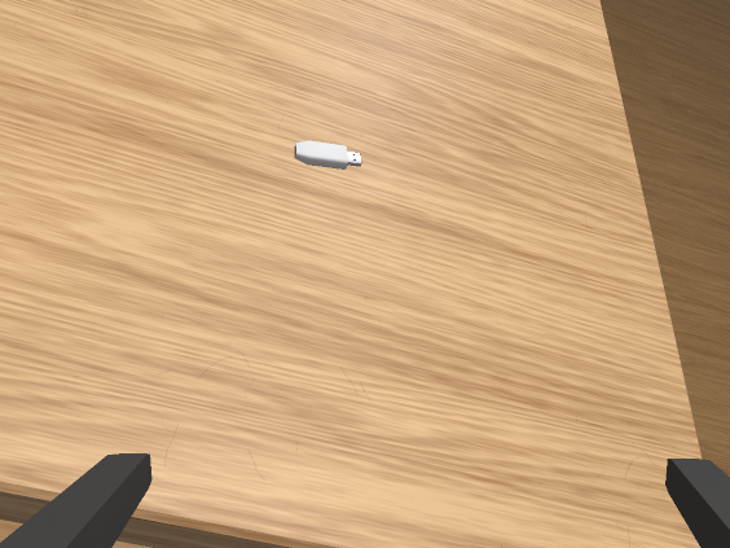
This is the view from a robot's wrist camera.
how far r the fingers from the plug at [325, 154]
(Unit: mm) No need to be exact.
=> 200 mm
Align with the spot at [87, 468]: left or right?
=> left
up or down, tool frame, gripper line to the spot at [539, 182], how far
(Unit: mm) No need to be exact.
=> up 30 mm
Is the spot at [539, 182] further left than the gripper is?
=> no
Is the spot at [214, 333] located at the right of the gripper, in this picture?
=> no
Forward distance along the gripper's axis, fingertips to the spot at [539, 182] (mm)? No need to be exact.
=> 239 mm
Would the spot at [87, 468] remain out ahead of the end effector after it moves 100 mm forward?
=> no
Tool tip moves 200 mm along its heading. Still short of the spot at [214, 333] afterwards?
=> no
